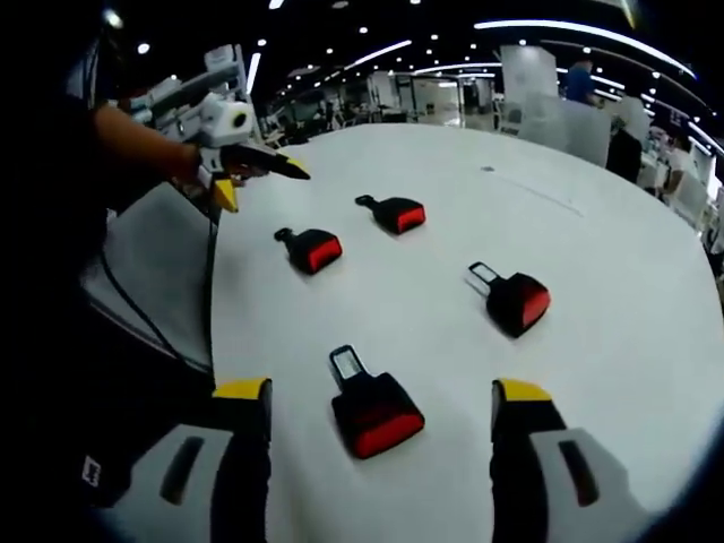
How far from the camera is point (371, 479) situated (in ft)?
0.37

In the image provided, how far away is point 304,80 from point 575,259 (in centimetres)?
689.8

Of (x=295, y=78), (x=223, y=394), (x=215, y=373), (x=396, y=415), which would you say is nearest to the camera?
(x=223, y=394)

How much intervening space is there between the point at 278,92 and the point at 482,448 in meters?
7.01

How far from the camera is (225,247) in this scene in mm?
391

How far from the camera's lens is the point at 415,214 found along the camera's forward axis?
30.2cm

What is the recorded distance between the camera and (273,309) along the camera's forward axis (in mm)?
246

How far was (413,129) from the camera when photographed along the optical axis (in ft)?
3.54

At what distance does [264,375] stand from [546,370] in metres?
0.24

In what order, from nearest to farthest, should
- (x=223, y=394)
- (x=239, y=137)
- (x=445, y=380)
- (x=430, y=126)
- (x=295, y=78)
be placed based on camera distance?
(x=223, y=394) → (x=445, y=380) → (x=239, y=137) → (x=430, y=126) → (x=295, y=78)

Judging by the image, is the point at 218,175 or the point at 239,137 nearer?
the point at 218,175

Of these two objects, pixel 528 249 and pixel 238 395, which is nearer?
pixel 238 395

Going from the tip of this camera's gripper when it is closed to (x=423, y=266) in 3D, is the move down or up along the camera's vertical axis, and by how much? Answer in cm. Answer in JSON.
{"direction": "up", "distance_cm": 7.3}

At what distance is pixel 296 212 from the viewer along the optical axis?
1.434 ft

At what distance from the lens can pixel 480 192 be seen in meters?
0.38

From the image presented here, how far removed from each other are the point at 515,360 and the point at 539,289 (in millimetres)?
63

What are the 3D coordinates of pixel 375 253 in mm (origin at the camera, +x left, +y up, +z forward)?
(-4, 27, 290)

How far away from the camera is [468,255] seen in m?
0.26

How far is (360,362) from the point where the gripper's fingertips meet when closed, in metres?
0.06

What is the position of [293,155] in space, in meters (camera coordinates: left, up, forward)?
(0.385, 0.595, 1.025)

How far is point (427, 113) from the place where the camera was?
193.33 inches

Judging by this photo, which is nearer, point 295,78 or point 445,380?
point 445,380

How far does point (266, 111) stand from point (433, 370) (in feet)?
22.61

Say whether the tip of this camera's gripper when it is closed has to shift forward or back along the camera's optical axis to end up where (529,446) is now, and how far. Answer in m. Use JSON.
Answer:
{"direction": "back", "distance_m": 0.081}

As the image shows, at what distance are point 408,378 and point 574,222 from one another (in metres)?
0.36

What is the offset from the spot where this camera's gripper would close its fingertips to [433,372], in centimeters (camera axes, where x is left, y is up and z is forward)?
(-4.3, -1.1, 4.0)

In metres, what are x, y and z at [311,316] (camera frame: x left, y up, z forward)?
(0.059, -0.040, 0.230)
